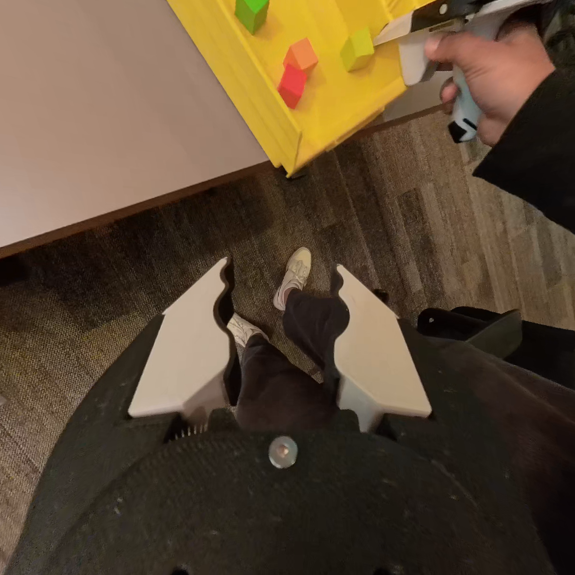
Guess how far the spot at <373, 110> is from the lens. 0.273 meters
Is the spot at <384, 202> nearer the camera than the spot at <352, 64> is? No
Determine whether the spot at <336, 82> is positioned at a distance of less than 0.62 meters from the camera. Yes
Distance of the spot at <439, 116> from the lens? 1.252 meters
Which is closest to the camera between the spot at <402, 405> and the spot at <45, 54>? The spot at <402, 405>
